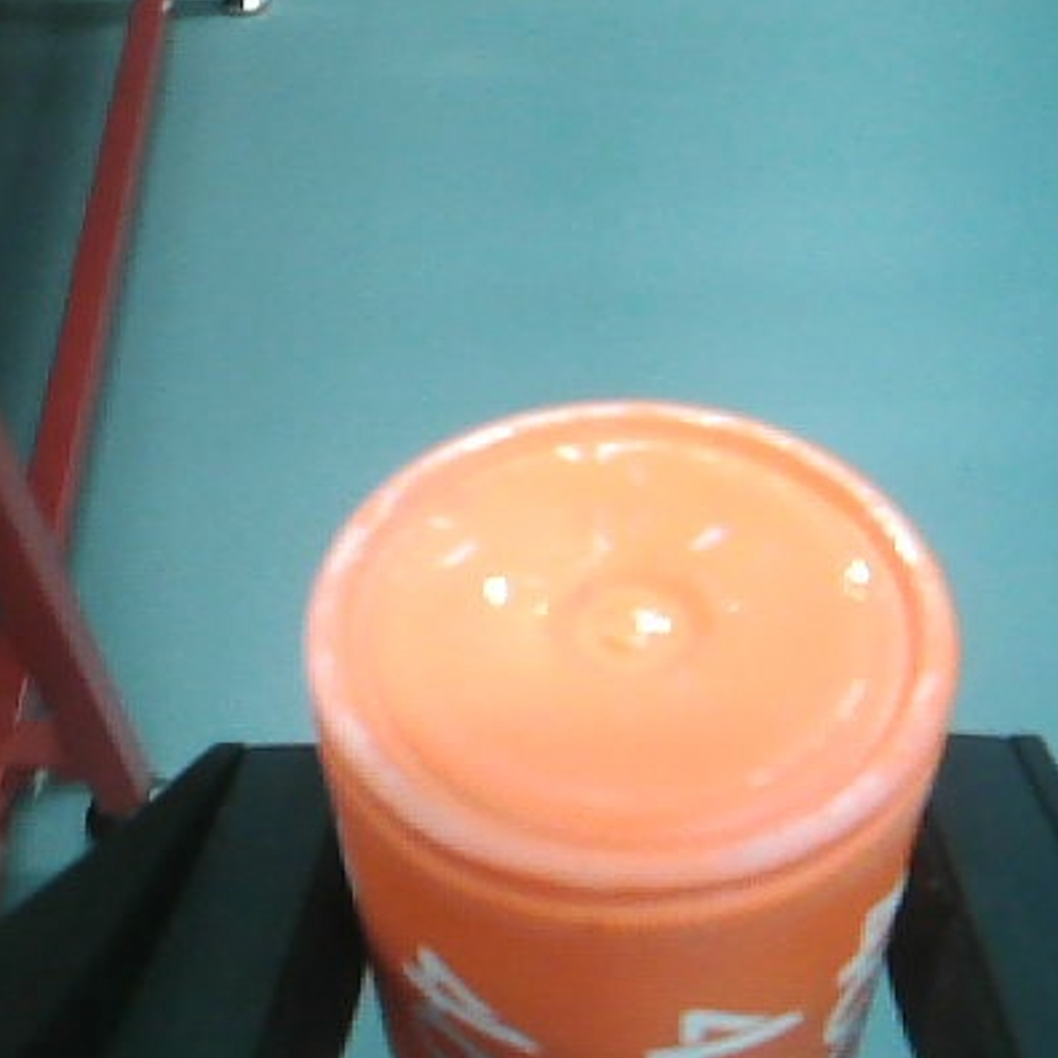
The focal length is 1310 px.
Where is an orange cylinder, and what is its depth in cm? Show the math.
Pixel: (631, 752)
Opposite edges: (324, 776), (936, 776)
Span in the image = 936 - 324 = 612 px
True span ~ 4.8 cm
Depth = focal length * true span / span in the image = 1310 * 4.8 / 612 = 10.3 cm
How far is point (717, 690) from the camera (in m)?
0.104
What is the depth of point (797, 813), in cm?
9.6
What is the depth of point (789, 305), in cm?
168.0
